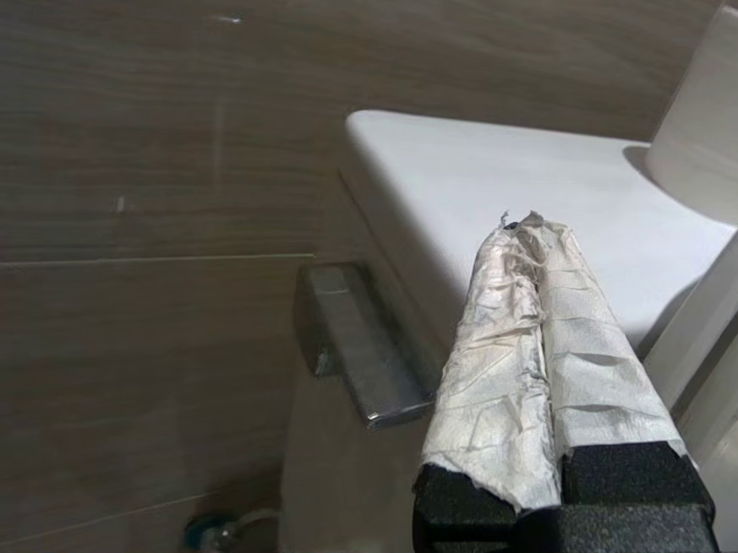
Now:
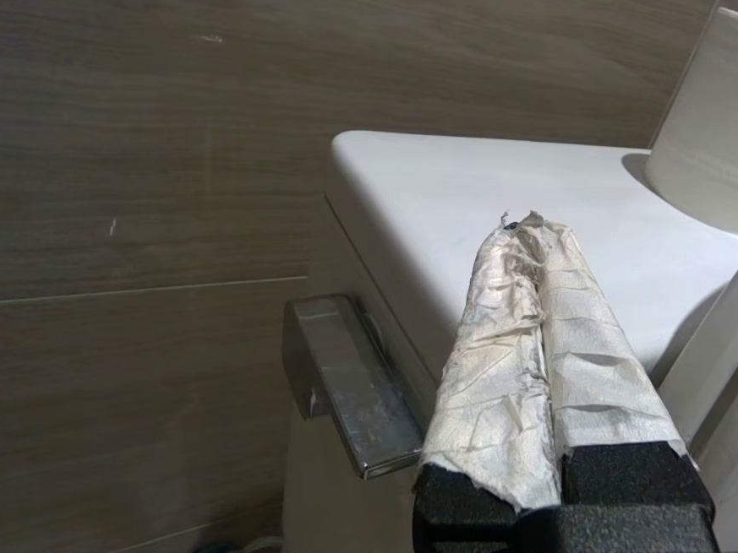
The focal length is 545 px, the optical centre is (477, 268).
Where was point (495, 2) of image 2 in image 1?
out of view
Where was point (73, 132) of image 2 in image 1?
[96, 101]
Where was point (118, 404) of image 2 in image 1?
[125, 371]
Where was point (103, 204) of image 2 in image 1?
[121, 173]
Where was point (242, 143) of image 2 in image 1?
[256, 119]
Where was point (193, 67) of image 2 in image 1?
[213, 44]
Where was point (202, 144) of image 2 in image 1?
[218, 119]
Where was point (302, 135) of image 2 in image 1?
[314, 115]
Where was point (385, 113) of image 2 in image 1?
[396, 97]
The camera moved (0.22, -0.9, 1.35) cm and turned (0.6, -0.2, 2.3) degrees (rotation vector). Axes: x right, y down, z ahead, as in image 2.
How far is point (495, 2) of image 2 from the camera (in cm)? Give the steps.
Same point in image 1: out of view, so can't triangulate
Depth by eye ≈ 39.9 cm
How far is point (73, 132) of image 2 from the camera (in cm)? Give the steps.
Same point in image 1: (96, 101)
Lens distortion: too large to triangulate
Depth by eye ≈ 30.5 cm
